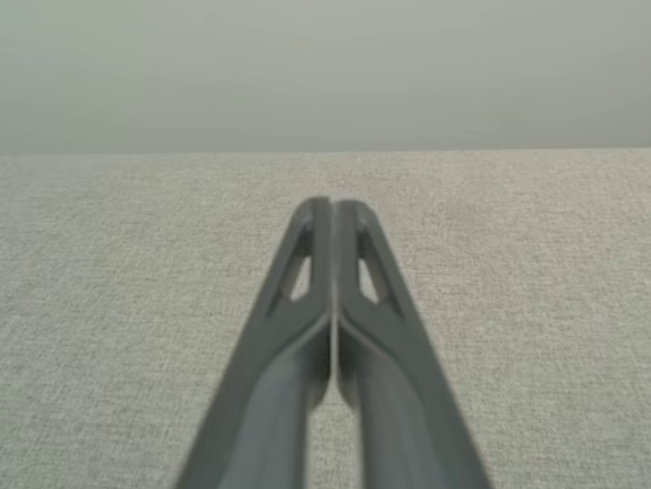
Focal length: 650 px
> does the spot at pixel x=218, y=74 exceed 100 cm in distance from the camera
Answer yes or no.
no
> How do the spot at pixel x=34, y=193 and the spot at pixel x=282, y=42 compare, which is closer to the camera?
the spot at pixel x=34, y=193
> What's the depth of the spot at pixel x=553, y=397 in this frame?
about 26.7 cm
> Which of the two, the spot at pixel x=109, y=81 or the spot at pixel x=89, y=422, is further from the camera?
the spot at pixel x=109, y=81
